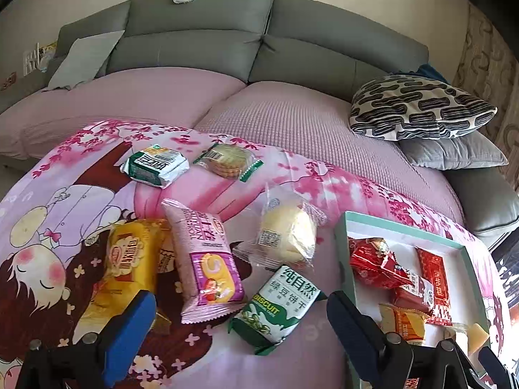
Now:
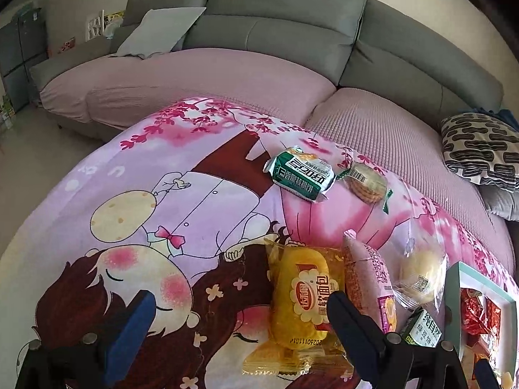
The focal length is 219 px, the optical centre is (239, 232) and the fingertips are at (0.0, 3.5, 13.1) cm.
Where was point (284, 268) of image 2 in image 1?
[112, 241]
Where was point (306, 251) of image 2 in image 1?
[130, 224]
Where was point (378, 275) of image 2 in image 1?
[193, 233]
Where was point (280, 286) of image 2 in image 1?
[107, 254]
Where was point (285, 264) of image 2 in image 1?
[113, 237]
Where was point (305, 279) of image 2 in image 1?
[120, 245]
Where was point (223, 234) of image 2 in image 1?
[85, 226]
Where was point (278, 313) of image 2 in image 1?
[105, 275]
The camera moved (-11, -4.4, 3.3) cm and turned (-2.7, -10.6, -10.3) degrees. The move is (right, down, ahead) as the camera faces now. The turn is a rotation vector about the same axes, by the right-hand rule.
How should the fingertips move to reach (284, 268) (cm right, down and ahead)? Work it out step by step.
Match in image 1: (112, 241)
Lens distortion: too large to triangulate
Estimated depth ≈ 15.1 cm
Right of the camera = (x - centre x) · depth / focal length = (284 - 239) · 15.1 / 219 = 3.1 cm
Down from the camera = (y - centre y) · depth / focal length = (268 - 232) · 15.1 / 219 = 2.5 cm
Offset = (right, down, depth) - fingertips = (3.1, 2.5, 15.1) - (0.0, 3.5, 13.1) = (3.1, -1.0, 2.0) cm
Is that point where the fingertips would close? no
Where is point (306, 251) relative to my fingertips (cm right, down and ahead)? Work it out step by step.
Match in image 1: (130, 224)
Lens distortion: too large to triangulate
Estimated depth ≈ 15.8 cm
Right of the camera ≈ 5.0 cm
Down from the camera ≈ 1.4 cm
Offset = (right, down, depth) - fingertips = (5.0, 1.4, 15.8) - (0.0, 3.5, 13.1) = (5.0, -2.1, 2.7) cm
Is that point where the fingertips would close? no
